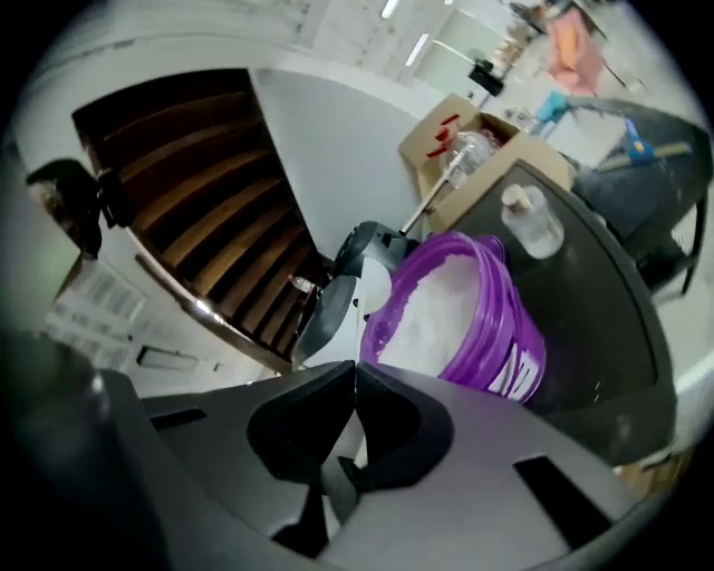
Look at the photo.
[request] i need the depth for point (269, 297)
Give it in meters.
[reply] 1.463
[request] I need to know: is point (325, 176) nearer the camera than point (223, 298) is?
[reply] No.
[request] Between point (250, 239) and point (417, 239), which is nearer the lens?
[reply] point (250, 239)
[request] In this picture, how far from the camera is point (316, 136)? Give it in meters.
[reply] 1.054
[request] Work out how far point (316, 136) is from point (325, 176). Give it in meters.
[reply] 0.337
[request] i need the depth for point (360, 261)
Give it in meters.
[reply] 1.178
